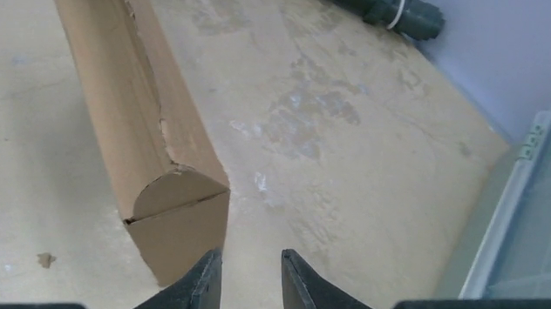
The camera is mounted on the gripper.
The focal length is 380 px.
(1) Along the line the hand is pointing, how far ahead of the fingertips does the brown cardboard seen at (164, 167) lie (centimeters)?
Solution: 4.3
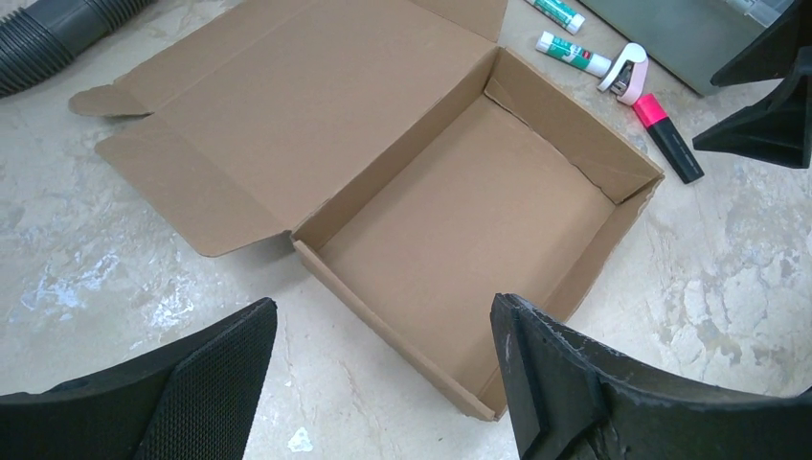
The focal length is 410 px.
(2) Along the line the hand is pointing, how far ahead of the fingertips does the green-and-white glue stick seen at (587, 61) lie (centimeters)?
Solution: 35.7
